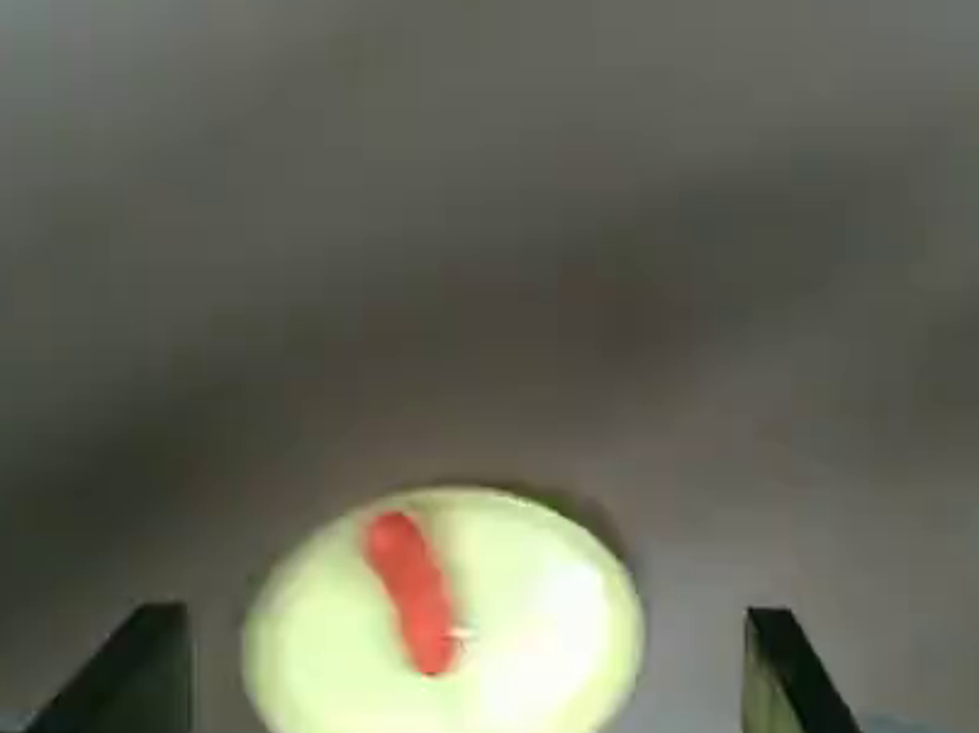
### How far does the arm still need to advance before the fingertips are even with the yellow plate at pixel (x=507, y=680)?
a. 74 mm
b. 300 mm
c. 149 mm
b.

